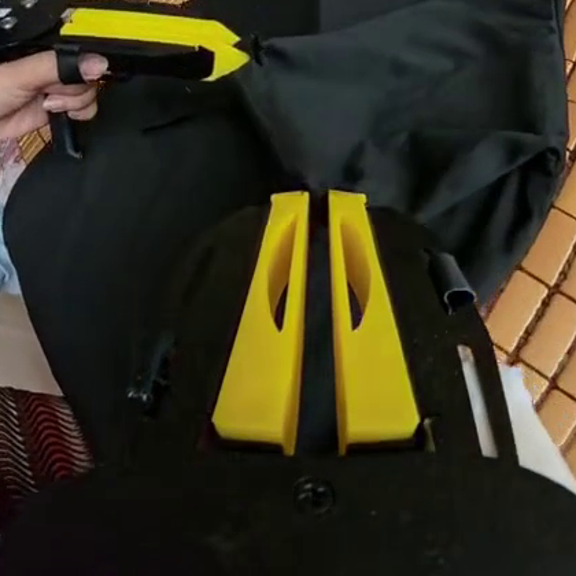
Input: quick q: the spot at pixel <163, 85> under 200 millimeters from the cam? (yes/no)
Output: no
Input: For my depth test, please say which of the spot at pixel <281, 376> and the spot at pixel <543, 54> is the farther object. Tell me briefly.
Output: The spot at pixel <543, 54>, by depth.
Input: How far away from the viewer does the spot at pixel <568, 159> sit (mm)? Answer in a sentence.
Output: I'd estimate 173 millimeters.
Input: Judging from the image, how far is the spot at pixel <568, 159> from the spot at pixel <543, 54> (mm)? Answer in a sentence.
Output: The distance is about 76 millimeters.
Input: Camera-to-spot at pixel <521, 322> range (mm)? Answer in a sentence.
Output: That's 167 millimeters.
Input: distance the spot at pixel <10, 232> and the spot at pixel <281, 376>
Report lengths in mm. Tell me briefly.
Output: ~466 millimeters
